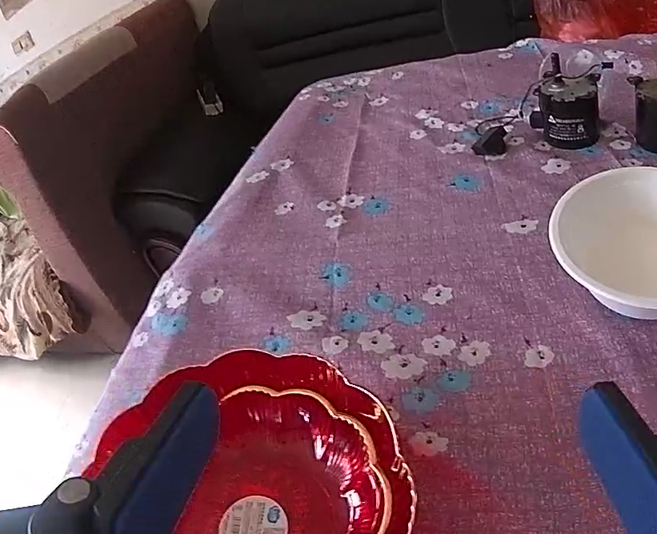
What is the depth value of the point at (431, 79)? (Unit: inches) The depth is 24.5 in.
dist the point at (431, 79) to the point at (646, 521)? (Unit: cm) Approximately 63.5 cm.
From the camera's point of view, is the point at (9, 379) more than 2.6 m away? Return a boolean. false
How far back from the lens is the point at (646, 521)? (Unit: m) Depth: 0.068 m.
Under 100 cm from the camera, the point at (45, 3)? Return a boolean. false
